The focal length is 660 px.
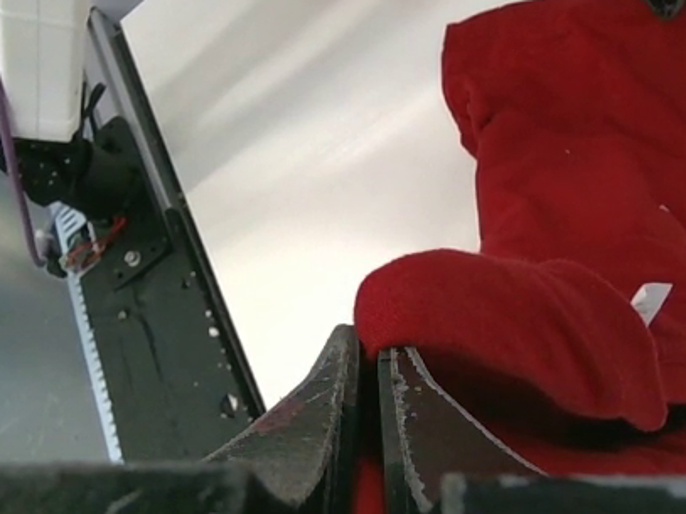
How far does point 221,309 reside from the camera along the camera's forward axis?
55.5 centimetres

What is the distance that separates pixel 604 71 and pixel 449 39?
5.25 inches

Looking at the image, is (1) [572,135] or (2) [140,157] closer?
(1) [572,135]

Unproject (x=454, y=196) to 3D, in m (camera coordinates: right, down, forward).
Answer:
(0.082, -0.044, 0.478)

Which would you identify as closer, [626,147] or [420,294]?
[420,294]

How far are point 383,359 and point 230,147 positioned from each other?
52.2 cm

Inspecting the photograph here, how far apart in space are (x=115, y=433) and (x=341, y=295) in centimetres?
22.2

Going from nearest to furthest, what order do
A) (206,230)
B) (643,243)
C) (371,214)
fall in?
1. (643,243)
2. (371,214)
3. (206,230)

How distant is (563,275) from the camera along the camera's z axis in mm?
172

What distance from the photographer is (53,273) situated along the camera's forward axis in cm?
66.4

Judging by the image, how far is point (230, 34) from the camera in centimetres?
67.8

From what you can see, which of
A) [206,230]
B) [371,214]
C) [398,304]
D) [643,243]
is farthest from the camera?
[206,230]

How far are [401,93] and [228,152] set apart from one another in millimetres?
175

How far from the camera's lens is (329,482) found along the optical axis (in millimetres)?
68

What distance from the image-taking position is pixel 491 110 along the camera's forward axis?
0.477 meters

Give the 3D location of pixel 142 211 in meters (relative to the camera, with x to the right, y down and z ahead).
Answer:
(-0.185, -0.042, 0.626)

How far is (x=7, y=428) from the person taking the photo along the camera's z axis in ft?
2.023

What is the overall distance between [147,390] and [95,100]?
295 mm

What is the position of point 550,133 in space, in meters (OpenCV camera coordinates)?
(0.142, -0.084, 0.441)

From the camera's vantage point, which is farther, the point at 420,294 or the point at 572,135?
the point at 572,135

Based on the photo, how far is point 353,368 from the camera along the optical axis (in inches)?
4.54

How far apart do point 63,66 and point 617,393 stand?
0.445 metres

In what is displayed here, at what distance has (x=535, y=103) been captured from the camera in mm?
466
